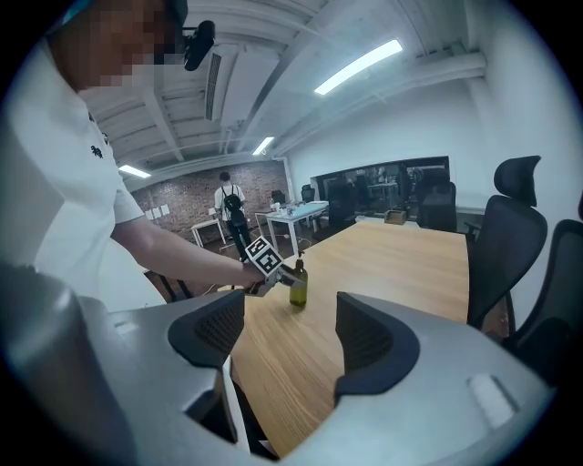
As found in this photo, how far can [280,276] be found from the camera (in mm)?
368

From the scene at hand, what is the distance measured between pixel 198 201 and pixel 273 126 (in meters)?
2.737

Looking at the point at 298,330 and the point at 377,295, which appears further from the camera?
the point at 377,295

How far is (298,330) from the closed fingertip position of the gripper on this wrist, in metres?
0.303

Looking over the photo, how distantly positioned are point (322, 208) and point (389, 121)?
1889mm

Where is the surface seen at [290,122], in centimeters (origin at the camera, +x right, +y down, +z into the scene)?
(-5.9, -242.4, 262.8)

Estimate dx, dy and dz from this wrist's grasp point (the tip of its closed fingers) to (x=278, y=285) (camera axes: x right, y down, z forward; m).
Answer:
(-0.049, 0.159, 0.404)

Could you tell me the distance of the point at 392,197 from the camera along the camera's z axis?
7.643ft

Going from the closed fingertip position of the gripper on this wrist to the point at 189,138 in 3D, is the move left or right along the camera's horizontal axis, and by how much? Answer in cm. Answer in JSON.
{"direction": "left", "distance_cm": 211.0}

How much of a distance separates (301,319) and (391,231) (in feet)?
2.510

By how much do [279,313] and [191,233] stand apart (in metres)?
4.006

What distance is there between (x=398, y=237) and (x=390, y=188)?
223.4 centimetres

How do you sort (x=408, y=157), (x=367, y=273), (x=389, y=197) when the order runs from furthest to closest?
(x=389, y=197) → (x=408, y=157) → (x=367, y=273)

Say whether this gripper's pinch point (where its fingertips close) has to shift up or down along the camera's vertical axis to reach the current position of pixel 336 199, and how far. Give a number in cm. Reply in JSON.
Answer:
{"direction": "up", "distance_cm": 45.4}

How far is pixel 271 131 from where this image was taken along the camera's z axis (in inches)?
112.42

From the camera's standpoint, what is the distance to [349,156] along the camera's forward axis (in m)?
2.517

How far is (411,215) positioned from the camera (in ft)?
7.024

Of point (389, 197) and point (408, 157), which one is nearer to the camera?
point (408, 157)

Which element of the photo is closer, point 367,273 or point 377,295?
point 377,295

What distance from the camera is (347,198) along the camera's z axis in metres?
1.606

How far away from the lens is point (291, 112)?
7.236 feet

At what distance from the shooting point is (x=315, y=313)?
1.205 feet

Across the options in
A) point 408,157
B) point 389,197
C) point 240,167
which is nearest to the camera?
point 408,157

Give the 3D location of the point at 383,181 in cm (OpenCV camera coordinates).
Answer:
(176.9, -96.1, 234.4)

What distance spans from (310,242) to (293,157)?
2.860 meters

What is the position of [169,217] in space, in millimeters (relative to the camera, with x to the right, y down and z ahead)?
(-3269, -357, 2952)

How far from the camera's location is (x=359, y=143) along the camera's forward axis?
87.76 inches
